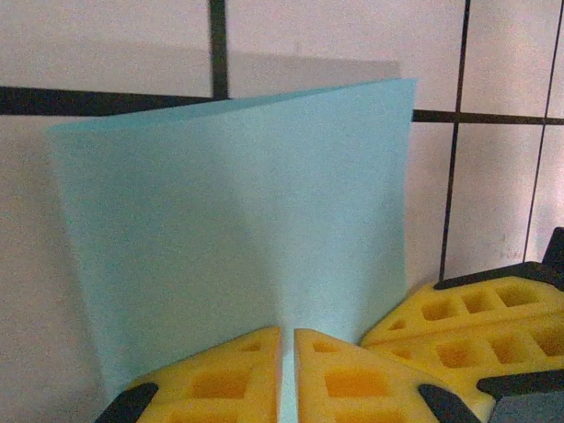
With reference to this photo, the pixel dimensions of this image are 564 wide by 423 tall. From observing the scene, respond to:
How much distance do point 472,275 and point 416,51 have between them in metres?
0.081

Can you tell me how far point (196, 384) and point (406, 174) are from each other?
89mm

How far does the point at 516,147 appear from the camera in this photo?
0.177 meters

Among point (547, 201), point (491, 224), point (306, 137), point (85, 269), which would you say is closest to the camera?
point (85, 269)

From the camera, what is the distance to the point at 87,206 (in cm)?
6.1

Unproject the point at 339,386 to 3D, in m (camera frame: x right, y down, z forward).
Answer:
(0.011, 0.035, 0.072)

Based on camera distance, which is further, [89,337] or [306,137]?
[306,137]

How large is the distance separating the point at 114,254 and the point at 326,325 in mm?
65

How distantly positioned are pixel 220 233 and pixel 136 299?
0.069ft

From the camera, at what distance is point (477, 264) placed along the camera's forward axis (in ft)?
0.561

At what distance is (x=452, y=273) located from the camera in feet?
0.509

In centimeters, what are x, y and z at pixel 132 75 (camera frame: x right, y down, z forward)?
(-2.6, -2.3, 6.2)

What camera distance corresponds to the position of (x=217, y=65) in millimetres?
71

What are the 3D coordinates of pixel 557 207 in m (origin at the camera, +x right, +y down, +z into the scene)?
(0.183, -0.003, 0.241)

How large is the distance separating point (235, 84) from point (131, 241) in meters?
0.037

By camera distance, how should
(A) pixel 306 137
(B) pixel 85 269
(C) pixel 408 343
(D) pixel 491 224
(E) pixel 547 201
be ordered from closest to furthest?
(B) pixel 85 269 < (A) pixel 306 137 < (C) pixel 408 343 < (D) pixel 491 224 < (E) pixel 547 201

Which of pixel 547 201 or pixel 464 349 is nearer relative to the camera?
pixel 464 349

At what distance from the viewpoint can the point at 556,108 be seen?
206 millimetres

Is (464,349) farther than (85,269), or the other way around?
(464,349)

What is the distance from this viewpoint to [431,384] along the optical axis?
0.209 ft

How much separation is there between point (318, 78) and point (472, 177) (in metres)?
0.096

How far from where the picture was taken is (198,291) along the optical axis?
0.077 meters

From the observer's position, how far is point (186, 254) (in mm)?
74
